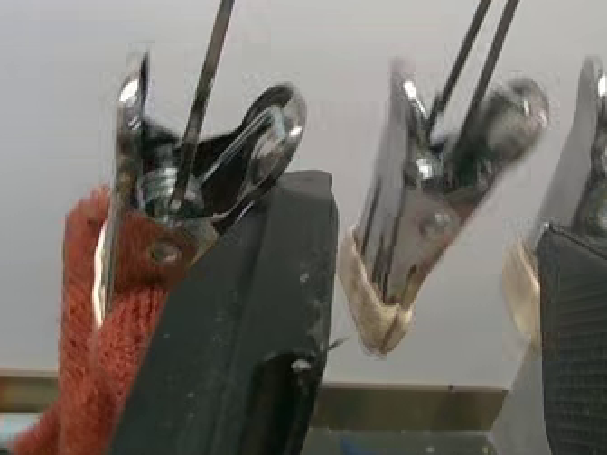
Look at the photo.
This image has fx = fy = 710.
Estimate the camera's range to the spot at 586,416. Approximately 78 mm.
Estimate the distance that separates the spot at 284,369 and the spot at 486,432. About 1096 mm.
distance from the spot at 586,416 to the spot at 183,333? Estimated: 45 mm.
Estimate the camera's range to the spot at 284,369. 68 mm, roughly.
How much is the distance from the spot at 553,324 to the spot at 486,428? About 1056 mm.
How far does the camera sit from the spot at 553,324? I'd say 93 mm.
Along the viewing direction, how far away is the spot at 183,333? The depth is 71 mm.
